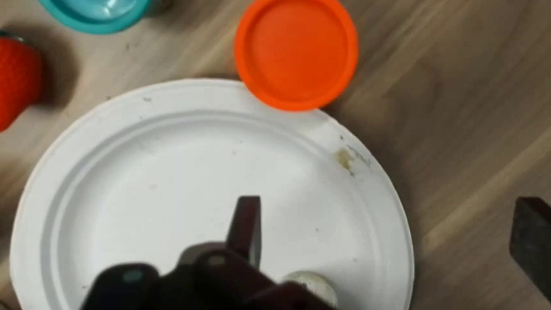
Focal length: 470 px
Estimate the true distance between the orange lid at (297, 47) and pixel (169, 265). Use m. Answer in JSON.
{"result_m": 0.158}
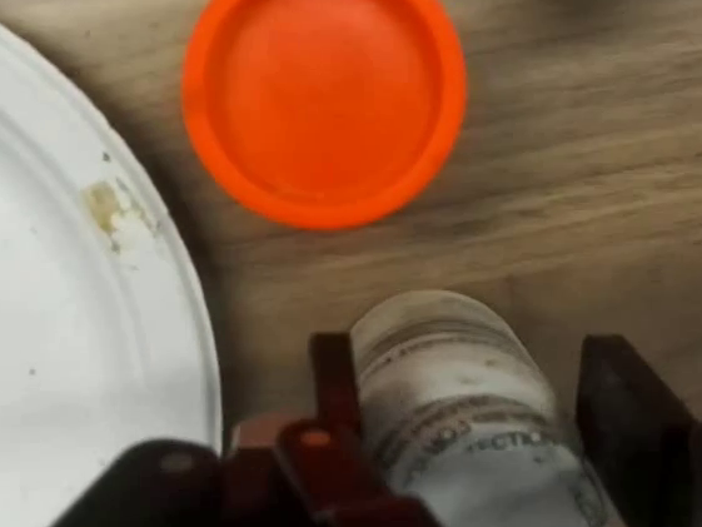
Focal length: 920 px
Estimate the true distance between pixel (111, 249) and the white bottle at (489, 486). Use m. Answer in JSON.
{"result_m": 0.101}
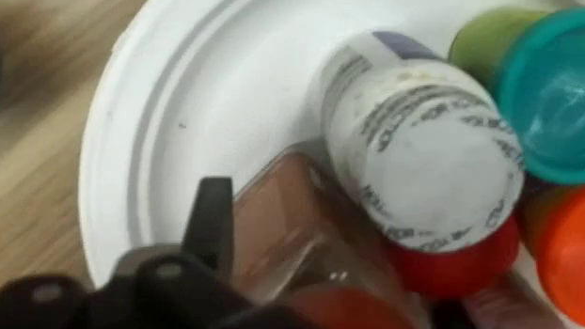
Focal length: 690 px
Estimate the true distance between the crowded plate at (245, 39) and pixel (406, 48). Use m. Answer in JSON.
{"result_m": 0.057}
